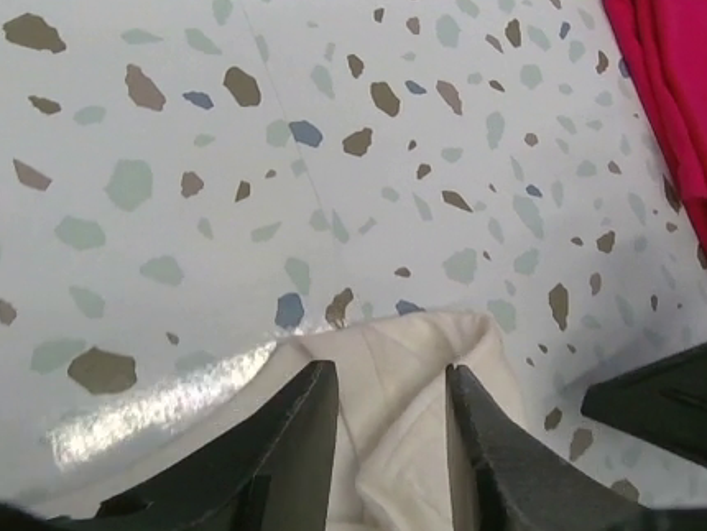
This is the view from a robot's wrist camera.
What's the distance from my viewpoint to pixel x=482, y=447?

Looks like 9.2 cm.

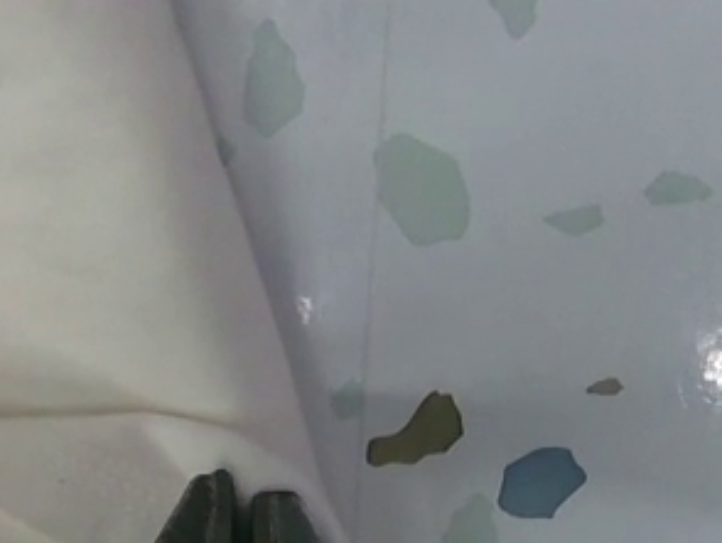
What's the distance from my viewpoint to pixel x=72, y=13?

Looks like 13.5 cm.

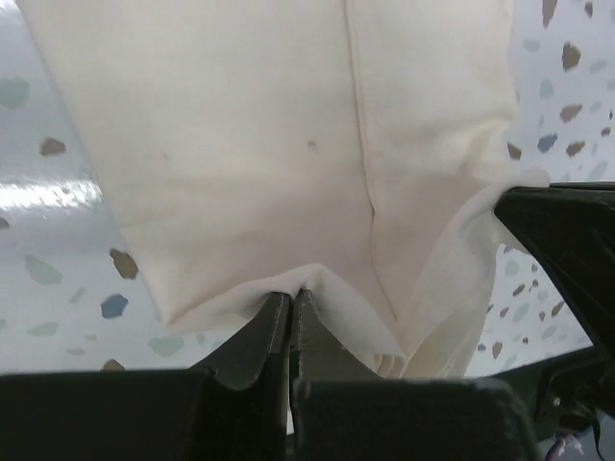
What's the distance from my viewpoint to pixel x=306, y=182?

Looks like 21.3 cm.

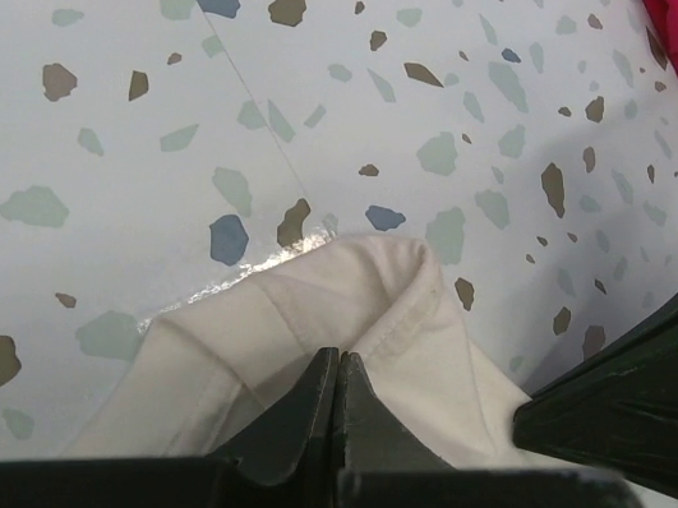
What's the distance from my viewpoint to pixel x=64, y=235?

Looks like 13.6 cm.

